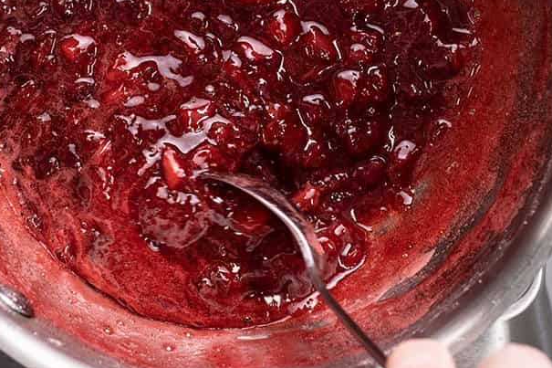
The spot at pixel [78, 38] has a depth from the camera of 0.45 m.
The straight-line distance between the red strawberry jam located at [216, 47] and the metal spoon located at [304, 246] is 0.07 m.
The camera's distance to the red strawberry jam located at [216, 47] comes out to 0.45 m.
The camera is separated from the spot at pixel [474, 215] by 0.44 m.
The image puts the metal spoon located at [304, 246] at a depth of 0.43 m.
The camera depth at the spot at pixel [348, 275] is 0.45 m.
The spot at pixel [272, 31] appears at a camera distance of 0.45 m.
